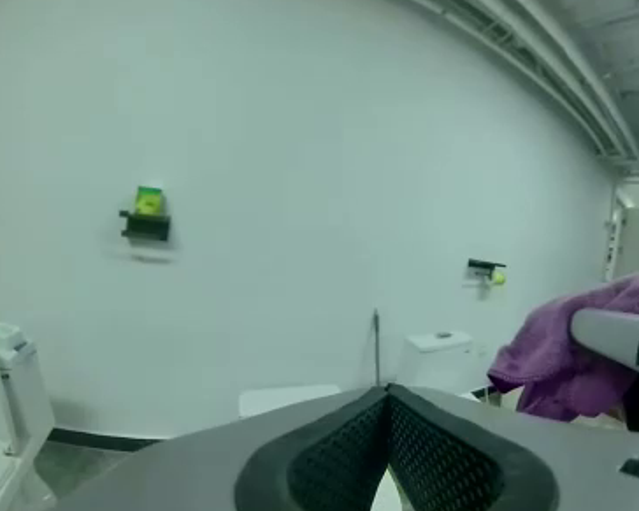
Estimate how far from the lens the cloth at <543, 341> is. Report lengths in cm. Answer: 14.0 centimetres.
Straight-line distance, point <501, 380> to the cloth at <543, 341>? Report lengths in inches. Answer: 1.8 inches.
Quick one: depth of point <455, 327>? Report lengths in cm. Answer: 151.7 centimetres.
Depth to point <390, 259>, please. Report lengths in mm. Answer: 1305 millimetres.
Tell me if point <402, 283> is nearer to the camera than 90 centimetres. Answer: No.
